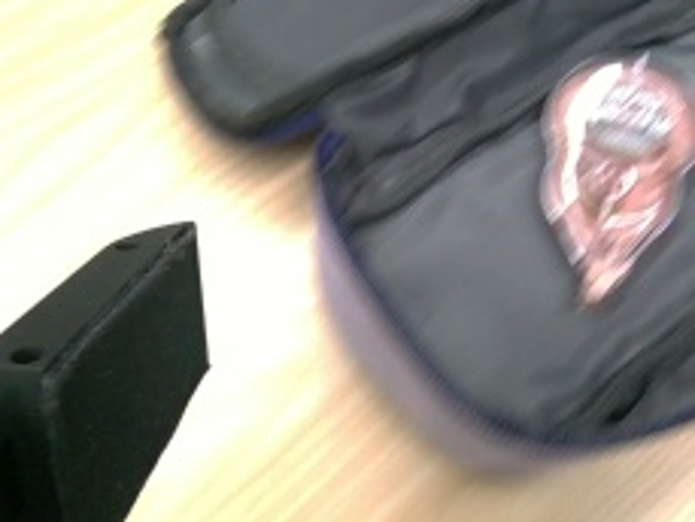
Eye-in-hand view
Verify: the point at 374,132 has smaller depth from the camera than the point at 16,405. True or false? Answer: False
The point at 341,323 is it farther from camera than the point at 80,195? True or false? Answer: False
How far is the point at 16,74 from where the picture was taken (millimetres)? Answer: 278 millimeters
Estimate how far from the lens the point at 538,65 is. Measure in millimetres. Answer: 227 millimeters
